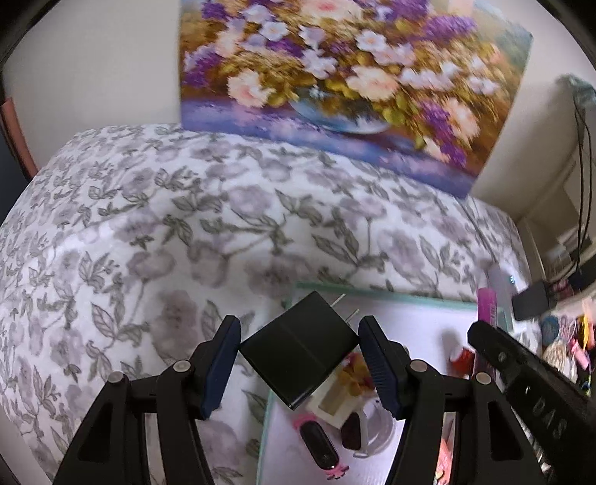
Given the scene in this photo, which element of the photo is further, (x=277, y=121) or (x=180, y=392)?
(x=277, y=121)

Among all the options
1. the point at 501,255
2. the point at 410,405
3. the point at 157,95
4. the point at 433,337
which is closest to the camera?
the point at 410,405

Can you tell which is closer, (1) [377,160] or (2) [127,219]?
(2) [127,219]

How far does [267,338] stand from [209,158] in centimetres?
34.7

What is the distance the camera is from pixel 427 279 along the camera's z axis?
0.886ft

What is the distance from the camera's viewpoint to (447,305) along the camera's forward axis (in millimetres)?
226

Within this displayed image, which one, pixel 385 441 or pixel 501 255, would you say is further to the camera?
pixel 501 255

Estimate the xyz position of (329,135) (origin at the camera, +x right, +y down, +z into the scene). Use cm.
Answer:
(5.4, -18.4, 37.3)

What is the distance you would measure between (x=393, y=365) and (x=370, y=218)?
0.262 metres

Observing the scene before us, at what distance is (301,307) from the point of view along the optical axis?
0.113 meters

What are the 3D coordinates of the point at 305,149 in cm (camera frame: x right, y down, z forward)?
(1.3, -16.5, 39.5)

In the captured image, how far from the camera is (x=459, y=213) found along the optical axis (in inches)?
14.06

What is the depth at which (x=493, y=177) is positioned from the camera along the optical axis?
0.374 meters

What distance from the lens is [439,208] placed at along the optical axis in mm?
351

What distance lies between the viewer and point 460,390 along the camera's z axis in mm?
56

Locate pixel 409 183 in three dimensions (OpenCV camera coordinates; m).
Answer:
(0.196, -0.108, 0.378)

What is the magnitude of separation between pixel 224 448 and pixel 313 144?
445mm

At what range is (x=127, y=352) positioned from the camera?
7.12 inches

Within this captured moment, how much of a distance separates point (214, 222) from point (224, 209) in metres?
0.025

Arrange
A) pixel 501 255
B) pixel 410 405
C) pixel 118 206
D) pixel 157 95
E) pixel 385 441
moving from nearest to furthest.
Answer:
pixel 410 405 < pixel 385 441 < pixel 118 206 < pixel 501 255 < pixel 157 95

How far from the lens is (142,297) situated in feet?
0.719

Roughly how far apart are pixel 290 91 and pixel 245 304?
0.330 m

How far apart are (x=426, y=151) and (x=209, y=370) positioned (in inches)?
16.65
